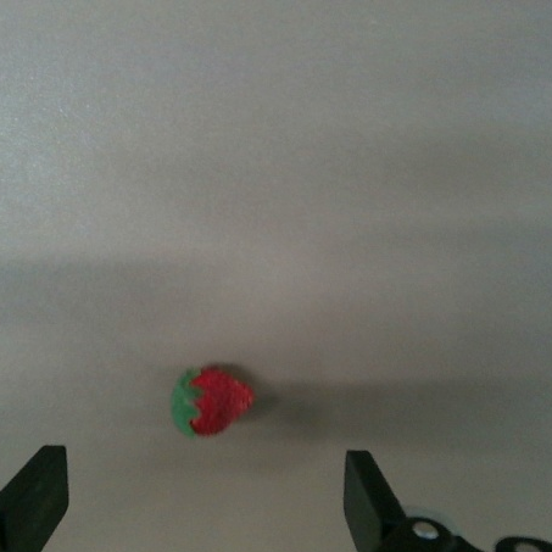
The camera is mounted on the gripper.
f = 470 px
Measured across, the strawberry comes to 3.0 centimetres.
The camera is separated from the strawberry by 20.2 centimetres.
